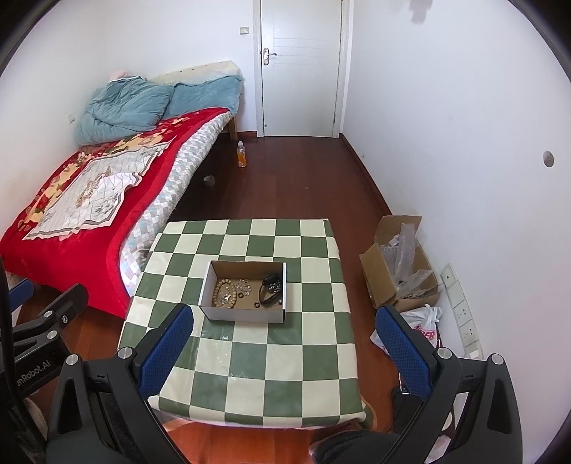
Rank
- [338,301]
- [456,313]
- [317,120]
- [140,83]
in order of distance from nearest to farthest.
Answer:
[338,301] < [456,313] < [140,83] < [317,120]

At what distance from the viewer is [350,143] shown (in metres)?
2.030

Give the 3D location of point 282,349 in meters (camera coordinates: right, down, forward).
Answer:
(-0.002, 0.227, 0.430)

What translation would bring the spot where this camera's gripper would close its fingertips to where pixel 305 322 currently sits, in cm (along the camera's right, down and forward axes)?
(4.7, 14.3, 34.6)

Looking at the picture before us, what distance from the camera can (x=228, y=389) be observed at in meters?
0.365

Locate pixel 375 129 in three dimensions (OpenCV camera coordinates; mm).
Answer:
(697, -856, 1406)

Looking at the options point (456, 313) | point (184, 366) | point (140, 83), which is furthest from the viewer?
point (140, 83)

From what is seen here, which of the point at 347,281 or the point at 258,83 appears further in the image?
the point at 258,83

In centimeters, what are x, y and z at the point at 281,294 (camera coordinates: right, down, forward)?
(-0.5, 12.4, 51.5)

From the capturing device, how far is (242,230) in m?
0.665

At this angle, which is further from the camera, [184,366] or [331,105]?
[331,105]

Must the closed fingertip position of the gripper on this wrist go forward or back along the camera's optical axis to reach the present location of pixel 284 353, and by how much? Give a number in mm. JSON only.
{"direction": "forward", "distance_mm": 294}

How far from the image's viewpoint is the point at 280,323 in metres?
0.472

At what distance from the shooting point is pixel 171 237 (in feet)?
2.112

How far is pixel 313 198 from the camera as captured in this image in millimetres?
1514

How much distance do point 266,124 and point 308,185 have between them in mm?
1143

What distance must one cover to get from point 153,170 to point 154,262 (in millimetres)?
542

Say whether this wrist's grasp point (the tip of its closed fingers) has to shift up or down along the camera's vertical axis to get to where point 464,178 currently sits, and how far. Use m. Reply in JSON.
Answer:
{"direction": "up", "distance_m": 0.288}

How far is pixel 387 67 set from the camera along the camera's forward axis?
3.303ft

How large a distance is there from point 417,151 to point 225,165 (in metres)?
1.553

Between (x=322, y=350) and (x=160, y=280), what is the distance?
45.6cm

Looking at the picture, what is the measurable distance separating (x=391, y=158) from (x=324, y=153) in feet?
2.984

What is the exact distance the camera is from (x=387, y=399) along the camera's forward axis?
2.169ft

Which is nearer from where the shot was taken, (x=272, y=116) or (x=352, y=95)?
(x=352, y=95)

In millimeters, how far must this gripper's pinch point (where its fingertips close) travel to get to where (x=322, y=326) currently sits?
379

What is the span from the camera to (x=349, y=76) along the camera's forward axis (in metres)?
1.747

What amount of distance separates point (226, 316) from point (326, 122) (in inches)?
94.25
